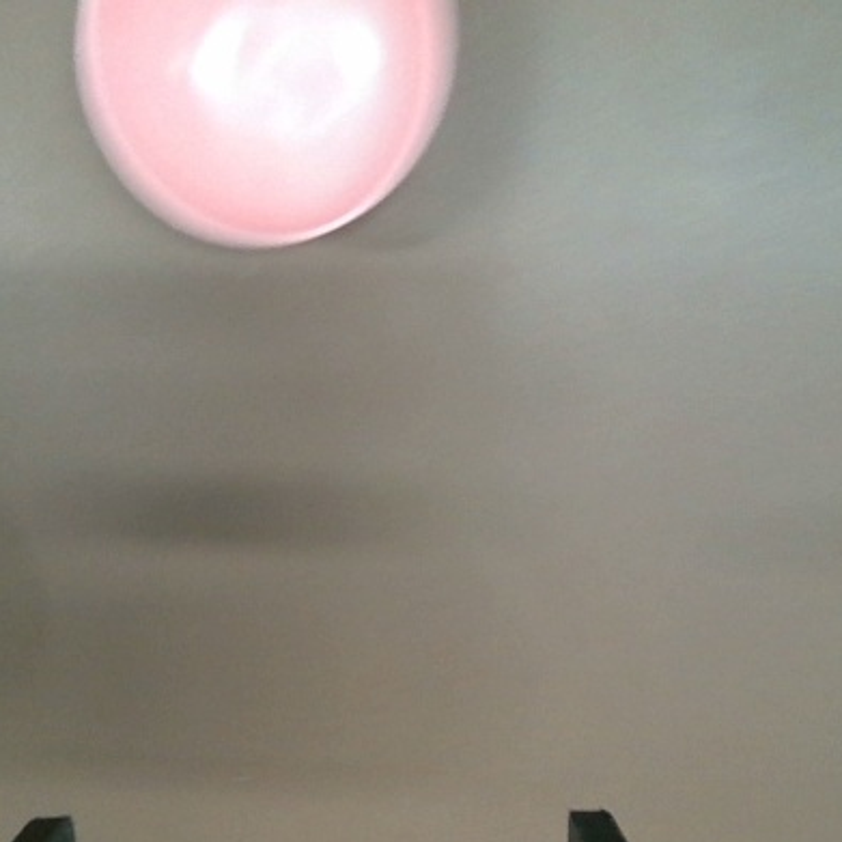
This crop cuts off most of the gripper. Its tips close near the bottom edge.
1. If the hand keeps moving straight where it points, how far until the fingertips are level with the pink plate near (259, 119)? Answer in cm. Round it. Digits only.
22
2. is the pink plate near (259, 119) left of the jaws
Yes
